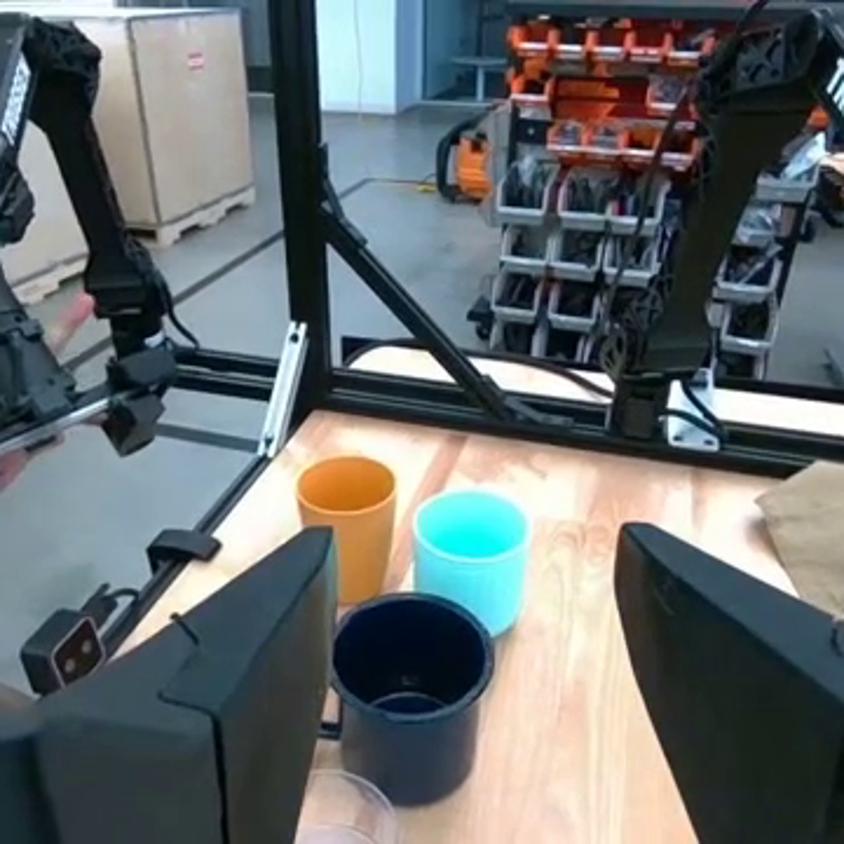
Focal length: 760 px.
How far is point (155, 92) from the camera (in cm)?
366.9
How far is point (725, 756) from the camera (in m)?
0.08
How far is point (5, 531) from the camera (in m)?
2.06
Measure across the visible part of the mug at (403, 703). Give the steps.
Real size ≈ 12.0 cm
Edges: (384, 794), (427, 594)
Apparent size = √((427 − 384)² + (794 − 594)²) = 205 px
